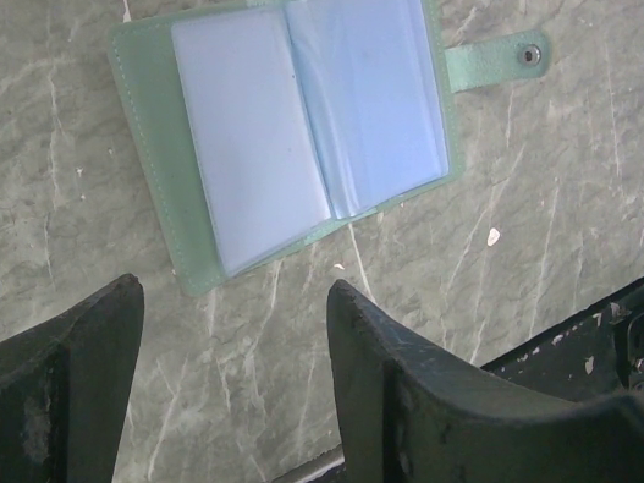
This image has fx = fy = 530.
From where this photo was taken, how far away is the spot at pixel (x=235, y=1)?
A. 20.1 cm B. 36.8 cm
A
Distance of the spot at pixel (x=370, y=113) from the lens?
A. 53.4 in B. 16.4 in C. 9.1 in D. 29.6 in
C
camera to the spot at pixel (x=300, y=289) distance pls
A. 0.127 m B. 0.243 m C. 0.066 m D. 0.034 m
B
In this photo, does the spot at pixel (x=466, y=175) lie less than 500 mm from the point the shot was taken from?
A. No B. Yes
B
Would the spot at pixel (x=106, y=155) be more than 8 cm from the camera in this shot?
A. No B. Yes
B
